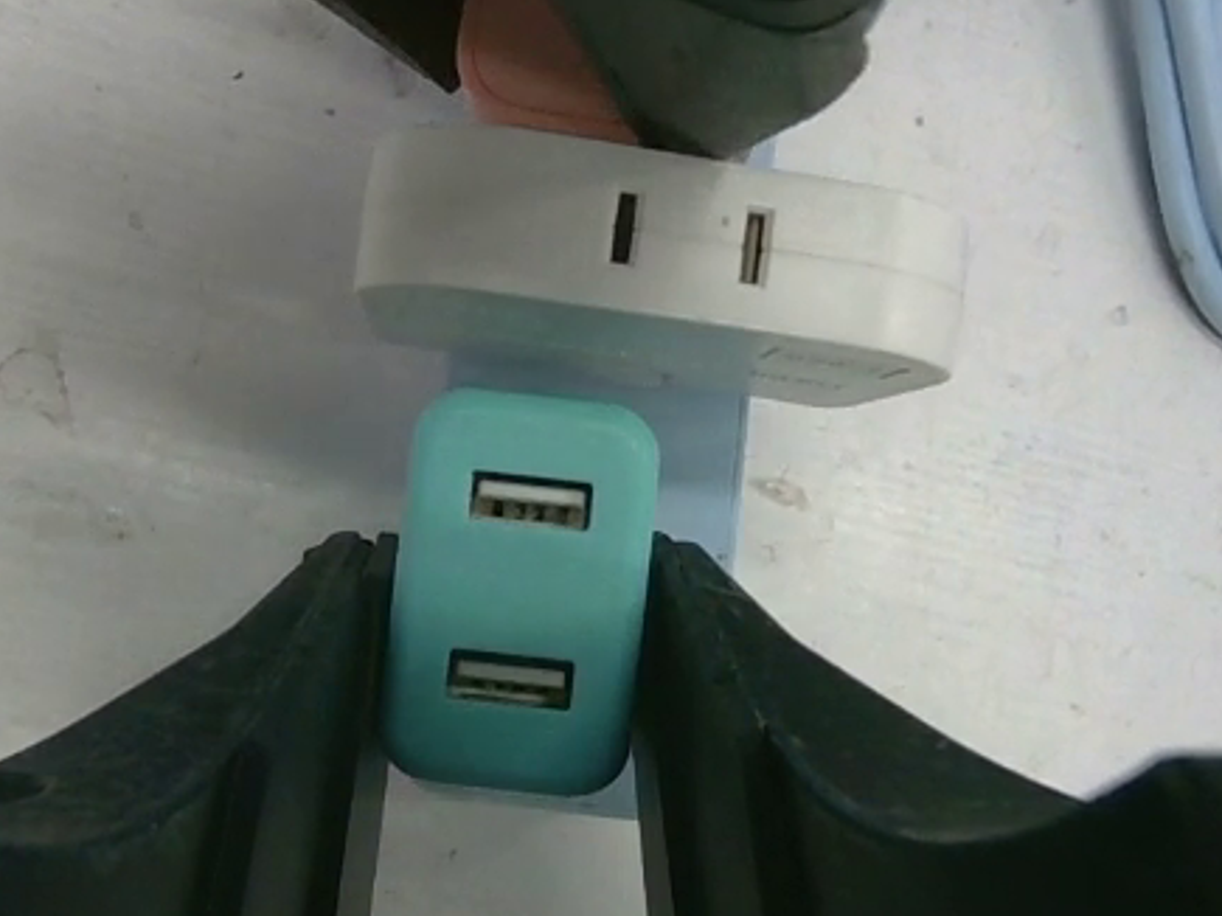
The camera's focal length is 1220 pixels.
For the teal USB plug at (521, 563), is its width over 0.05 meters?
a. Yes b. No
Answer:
b.
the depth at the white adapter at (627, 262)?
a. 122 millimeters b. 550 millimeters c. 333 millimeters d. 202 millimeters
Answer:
a.
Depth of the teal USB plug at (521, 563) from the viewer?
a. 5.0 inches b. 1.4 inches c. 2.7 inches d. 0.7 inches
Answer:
a.
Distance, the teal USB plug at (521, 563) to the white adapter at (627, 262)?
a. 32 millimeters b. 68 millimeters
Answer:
a.
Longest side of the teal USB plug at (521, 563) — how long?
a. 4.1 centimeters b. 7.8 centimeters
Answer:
a.
